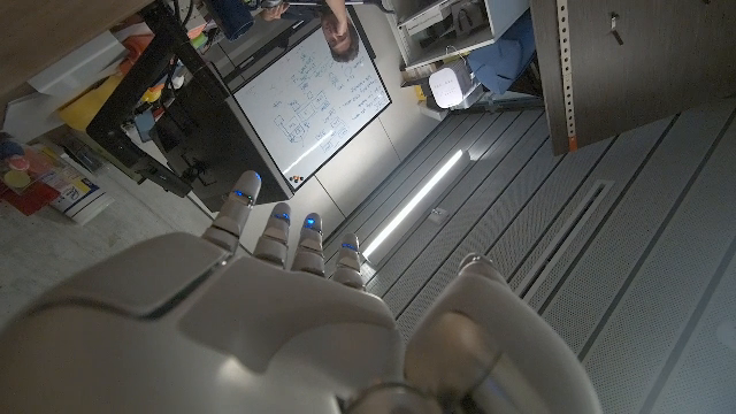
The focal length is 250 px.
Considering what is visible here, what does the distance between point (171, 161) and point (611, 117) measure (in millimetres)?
2305

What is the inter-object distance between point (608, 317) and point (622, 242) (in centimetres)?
38.7

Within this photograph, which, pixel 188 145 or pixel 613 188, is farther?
pixel 613 188

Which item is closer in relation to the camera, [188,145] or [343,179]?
[188,145]

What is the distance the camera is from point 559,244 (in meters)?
1.406

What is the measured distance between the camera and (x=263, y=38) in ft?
5.543

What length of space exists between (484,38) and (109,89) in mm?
1960

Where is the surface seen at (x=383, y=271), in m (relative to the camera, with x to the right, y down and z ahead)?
(0.156, 0.412, 1.928)

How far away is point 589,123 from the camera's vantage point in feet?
5.304

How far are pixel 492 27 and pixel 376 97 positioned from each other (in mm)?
894

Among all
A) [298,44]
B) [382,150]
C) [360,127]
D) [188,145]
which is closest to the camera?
[188,145]

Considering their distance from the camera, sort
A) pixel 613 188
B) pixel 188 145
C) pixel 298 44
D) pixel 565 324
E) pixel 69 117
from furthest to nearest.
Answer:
1. pixel 298 44
2. pixel 613 188
3. pixel 565 324
4. pixel 188 145
5. pixel 69 117

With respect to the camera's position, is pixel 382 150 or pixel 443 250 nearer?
pixel 443 250

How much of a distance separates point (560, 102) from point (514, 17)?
60.1 centimetres

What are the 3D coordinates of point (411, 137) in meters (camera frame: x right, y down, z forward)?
(0.504, -0.733, 2.664)

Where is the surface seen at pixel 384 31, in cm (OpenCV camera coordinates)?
(18.5, -143.2, 217.3)

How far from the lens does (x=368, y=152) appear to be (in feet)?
8.273

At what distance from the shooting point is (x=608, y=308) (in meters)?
1.129

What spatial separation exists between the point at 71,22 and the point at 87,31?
39mm

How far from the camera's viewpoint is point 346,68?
193.3 cm

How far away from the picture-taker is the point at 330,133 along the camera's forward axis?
6.729ft

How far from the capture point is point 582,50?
1.409 m

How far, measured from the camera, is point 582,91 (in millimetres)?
1529
